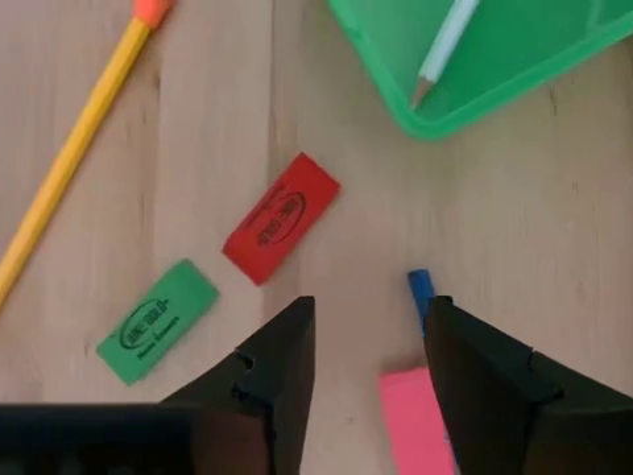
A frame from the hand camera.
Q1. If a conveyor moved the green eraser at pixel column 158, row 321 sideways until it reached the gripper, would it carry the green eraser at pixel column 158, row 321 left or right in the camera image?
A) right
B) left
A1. A

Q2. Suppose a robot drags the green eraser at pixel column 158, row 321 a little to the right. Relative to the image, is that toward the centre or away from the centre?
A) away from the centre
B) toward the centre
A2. B

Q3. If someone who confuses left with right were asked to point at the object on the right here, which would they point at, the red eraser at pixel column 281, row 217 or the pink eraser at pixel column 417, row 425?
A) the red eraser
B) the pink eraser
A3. A

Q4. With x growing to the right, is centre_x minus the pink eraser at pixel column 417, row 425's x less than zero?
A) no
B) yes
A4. B

